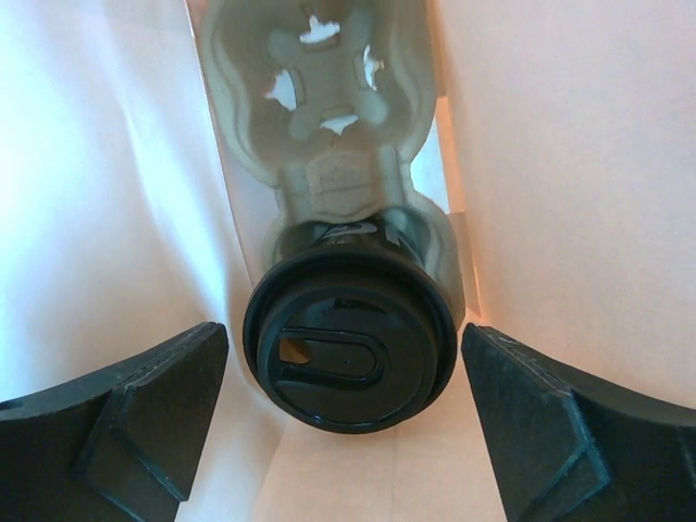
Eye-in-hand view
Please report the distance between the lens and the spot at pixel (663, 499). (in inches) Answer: Approx. 2.3 in.
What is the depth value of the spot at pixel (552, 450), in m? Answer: Approx. 0.086 m.
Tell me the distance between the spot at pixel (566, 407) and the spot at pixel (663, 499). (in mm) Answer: Approx. 23 mm.
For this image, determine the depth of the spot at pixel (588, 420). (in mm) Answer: Approx. 73 mm.
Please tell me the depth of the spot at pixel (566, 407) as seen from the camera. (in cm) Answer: Approx. 8.1 cm.
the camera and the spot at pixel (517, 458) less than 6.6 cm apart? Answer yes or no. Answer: No.
